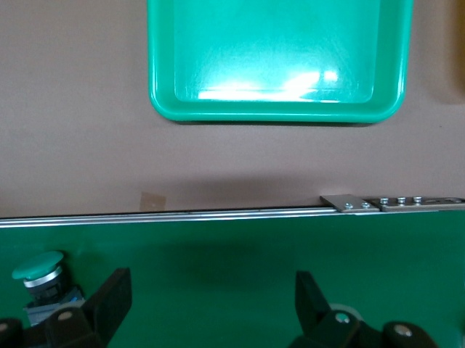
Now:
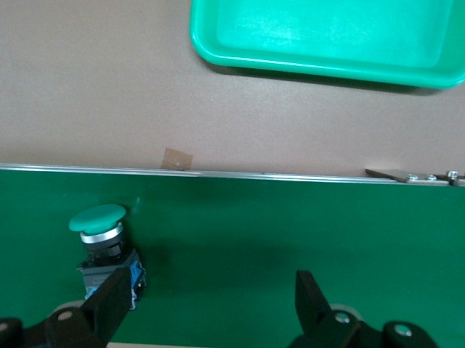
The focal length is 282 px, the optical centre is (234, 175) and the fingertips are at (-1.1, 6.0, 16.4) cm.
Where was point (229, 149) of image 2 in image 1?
[197, 189]
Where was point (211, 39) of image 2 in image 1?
[169, 99]
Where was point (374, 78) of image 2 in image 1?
[311, 120]
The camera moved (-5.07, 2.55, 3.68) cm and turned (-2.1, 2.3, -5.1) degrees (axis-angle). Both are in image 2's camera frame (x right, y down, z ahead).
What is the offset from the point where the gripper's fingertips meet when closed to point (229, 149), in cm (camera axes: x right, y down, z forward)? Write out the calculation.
Same point in image 1: (197, 189)
Lens distortion: small
Corrected for the turn = (197, 189) rotated by (2.1, -2.3, 5.1) degrees = (185, 175)
Shift in x = 185 - 229 = -44 px
Pixels from centre = 185 - 234 = -49 px
Depth = (focal length · move right - pixels from centre · move ahead) / shift = (282 · (-5.07) - (-49) · 3.68) / (-44) = (-1429.74 - (-180.32)) / (-44) = -1249.42 / (-44) = 28.4 cm
Right of the camera = (x - centre x) · depth / focal length = (229 - 234) · 28.4 / 282 = -0.5 cm
Down from the camera = (y - centre y) · depth / focal length = (149 - 175) · 28.4 / 282 = -2.6 cm
From the fingertips = (right, down, depth) - fingertips = (-0.5, -2.6, 28.4) - (-1.1, 6.0, 16.4) = (0.6, -8.6, 12.0) cm
If I closed now, would that point be between the fingertips? no
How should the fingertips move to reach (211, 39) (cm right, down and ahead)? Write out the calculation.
Same point in image 1: (169, 99)
Lens distortion: small
Corrected for the turn = (169, 99) rotated by (2.1, -2.3, 5.1) degrees = (164, 81)
Shift in x = 164 - 211 = -47 px
Pixels from centre = 164 - 234 = -70 px
Depth = (focal length · move right - pixels from centre · move ahead) / shift = (282 · (-5.07) - (-70) · 3.68) / (-47) = (-1429.74 - (-257.6)) / (-47) = -1172.14 / (-47) = 24.9 cm
Right of the camera = (x - centre x) · depth / focal length = (211 - 234) · 24.9 / 282 = -2.0 cm
Down from the camera = (y - centre y) · depth / focal length = (39 - 175) · 24.9 / 282 = -12.0 cm
From the fingertips = (right, down, depth) - fingertips = (-2.0, -12.0, 24.9) - (-1.1, 6.0, 16.4) = (-0.9, -18.0, 8.5) cm
If I closed now, would that point be between the fingertips? no
